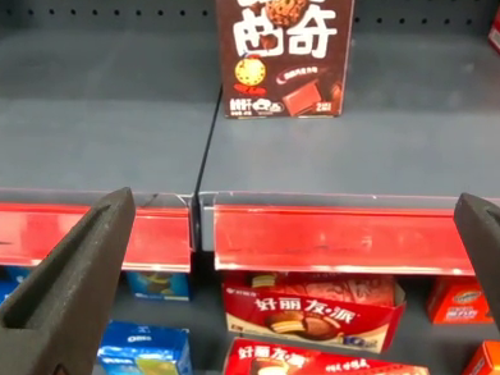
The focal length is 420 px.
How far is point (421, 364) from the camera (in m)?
0.607
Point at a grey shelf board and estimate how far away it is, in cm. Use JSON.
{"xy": [72, 111], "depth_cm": 34.5}
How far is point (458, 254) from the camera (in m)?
0.273
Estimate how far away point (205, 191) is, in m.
0.273
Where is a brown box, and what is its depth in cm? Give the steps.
Pixel: (285, 23)
Opposite edges: (220, 51), (347, 51)
Span in pixels = 347 - 220 = 127 px
Actual span: about 9.5 cm
Depth = focal length * actual span / span in pixels = 420 * 9.5 / 127 = 31.4 cm
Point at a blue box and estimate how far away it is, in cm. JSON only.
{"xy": [143, 355], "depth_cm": 49.5}
